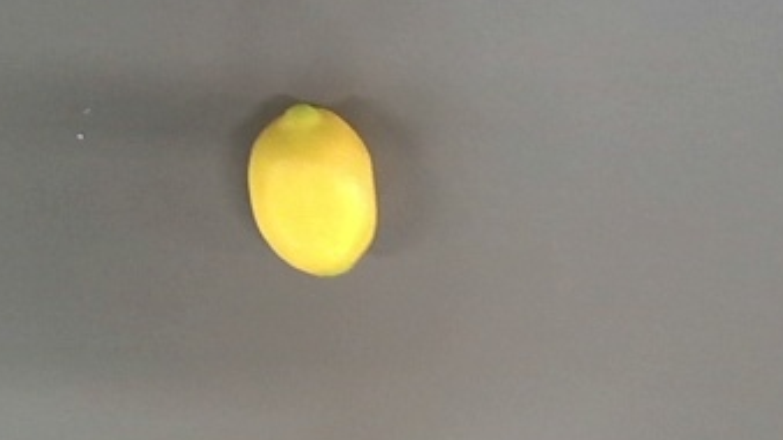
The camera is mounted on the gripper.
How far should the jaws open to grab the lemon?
Approximately 6.3cm.
